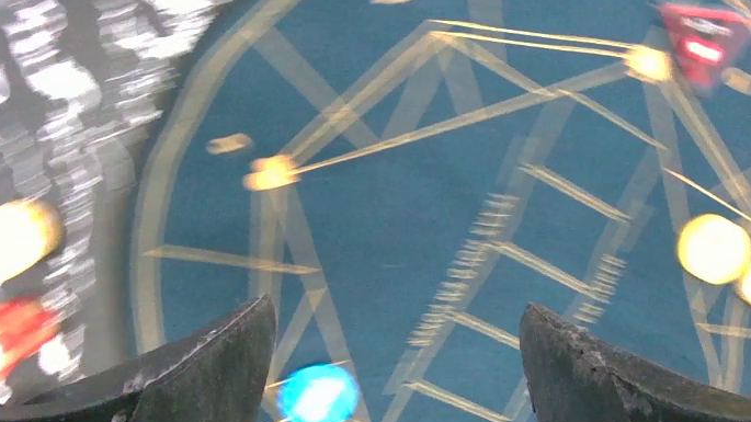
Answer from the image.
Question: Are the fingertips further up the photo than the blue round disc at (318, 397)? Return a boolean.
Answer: true

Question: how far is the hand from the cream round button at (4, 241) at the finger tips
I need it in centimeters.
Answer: about 28.7 centimeters

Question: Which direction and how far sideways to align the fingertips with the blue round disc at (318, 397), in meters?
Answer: 0.059 meters left

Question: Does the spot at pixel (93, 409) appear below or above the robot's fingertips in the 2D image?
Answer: below

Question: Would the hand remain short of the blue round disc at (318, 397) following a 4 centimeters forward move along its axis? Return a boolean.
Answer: true

